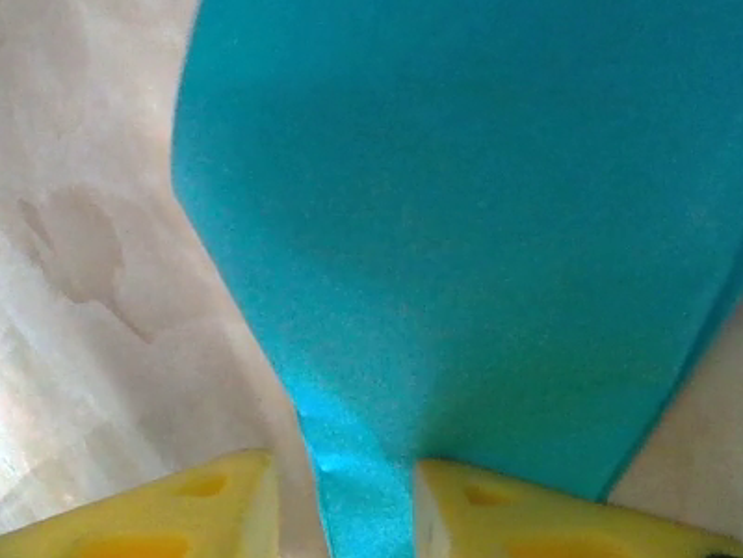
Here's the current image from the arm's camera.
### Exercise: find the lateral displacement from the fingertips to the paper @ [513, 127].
Right 1.3 cm

